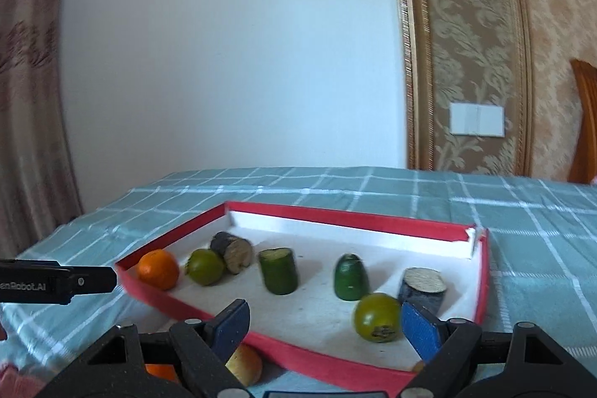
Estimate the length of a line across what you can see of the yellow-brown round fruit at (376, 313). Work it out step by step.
True span ≈ 3.3 cm
Endpoints: (376, 342), (377, 292)
Span in the image = √((377 - 376)² + (342 - 292)²) = 50 px
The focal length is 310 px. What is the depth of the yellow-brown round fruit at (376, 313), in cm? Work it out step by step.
Depth = focal length × true span / span in the image = 310 × 3.3 / 50 = 20.5 cm
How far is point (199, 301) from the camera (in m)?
0.26
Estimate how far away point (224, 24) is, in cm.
75.1
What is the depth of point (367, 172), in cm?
61.0
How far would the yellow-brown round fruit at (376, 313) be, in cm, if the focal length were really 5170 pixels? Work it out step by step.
Depth = focal length × true span / span in the image = 5170 × 3.3 / 50 = 341.2 cm
